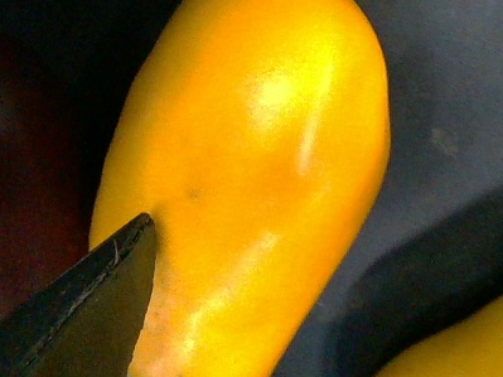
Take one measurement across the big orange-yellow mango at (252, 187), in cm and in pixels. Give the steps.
True size ~ 5.8 cm
Opposite edges: (123, 110), (349, 245)
Size in pixels = sqrt((349 - 123)**2 + (245 - 110)**2) = 263 px
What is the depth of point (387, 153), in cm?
11.4
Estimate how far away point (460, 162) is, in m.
0.134
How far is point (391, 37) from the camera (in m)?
0.130
